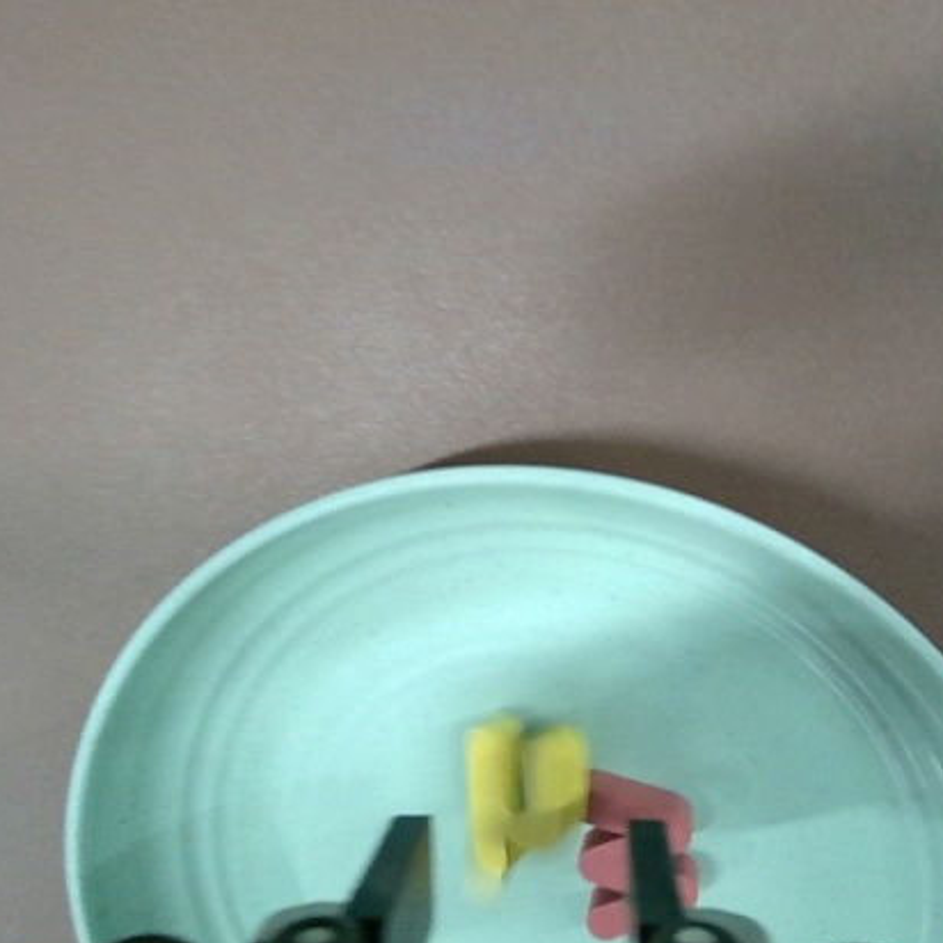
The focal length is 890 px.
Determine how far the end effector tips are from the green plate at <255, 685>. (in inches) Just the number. 3
